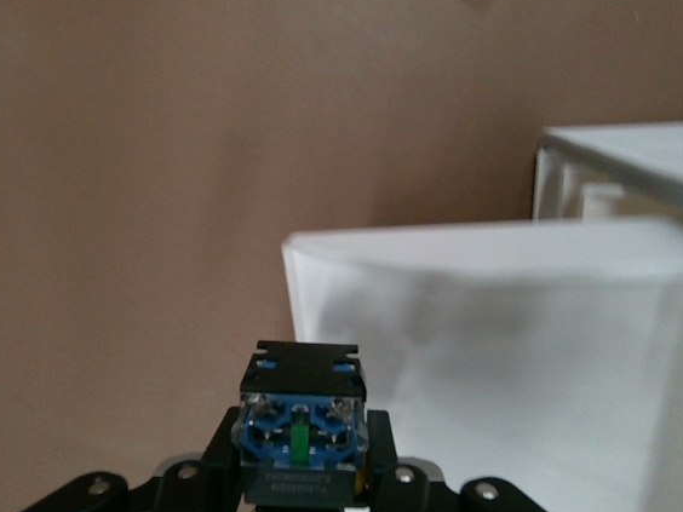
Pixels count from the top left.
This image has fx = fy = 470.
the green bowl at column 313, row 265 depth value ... not found
tray (x, y) ... column 495, row 335
